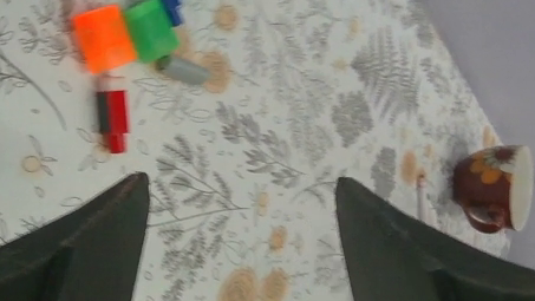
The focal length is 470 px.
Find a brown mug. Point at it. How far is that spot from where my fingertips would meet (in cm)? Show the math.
Where the fingertips would meet: at (241, 185), depth ≈ 14.9 cm
Brown mug: at (493, 187), depth ≈ 57.7 cm
Ahead = object depth − fingertip depth = 57.7 − 14.9 = 42.8 cm
Right of the fingertips ≈ 31.2 cm
Down from the fingertips ≈ 5.4 cm
Straight-line distance = √(ahead² + right² + down²) = √(42.8² + 31.2² + 5.4²) = 53.2 cm
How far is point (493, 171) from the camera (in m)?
0.583
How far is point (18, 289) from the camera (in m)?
0.065
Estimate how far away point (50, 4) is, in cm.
22.6
